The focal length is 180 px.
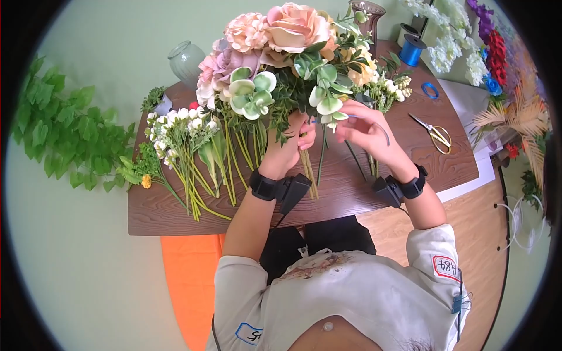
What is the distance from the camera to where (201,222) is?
410mm

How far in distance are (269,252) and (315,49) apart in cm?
75.9

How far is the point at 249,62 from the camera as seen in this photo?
0.133 metres

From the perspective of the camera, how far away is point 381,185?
0.273 metres

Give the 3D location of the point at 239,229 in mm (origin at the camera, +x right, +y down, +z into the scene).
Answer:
(-72, 83, 287)

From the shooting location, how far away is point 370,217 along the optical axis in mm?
1037

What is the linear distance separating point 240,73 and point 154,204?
1.690ft

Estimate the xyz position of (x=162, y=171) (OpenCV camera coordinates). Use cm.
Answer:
(-36.8, -2.4, 46.4)

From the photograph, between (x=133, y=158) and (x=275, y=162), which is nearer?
(x=275, y=162)

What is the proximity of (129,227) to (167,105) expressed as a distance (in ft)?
1.529

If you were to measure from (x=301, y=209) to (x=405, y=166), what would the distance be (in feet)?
0.743

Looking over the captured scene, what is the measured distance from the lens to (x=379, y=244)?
1014 millimetres

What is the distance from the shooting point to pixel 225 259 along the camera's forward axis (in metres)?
0.285

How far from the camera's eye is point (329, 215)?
37.2 centimetres

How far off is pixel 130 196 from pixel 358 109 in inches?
29.99

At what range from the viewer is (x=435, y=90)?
383 millimetres

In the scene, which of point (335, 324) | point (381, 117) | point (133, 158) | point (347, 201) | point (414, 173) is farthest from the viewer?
point (133, 158)

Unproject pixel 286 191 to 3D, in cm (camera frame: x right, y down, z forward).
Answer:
(0.5, 1.8, 28.4)

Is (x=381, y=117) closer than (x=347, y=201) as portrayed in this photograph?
Yes

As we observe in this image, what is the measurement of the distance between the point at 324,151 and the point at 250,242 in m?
0.253

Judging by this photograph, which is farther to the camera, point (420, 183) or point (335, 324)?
point (420, 183)

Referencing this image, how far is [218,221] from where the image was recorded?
1.323 feet

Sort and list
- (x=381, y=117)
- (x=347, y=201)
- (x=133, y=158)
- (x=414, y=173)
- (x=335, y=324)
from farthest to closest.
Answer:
(x=133, y=158) → (x=347, y=201) → (x=414, y=173) → (x=381, y=117) → (x=335, y=324)
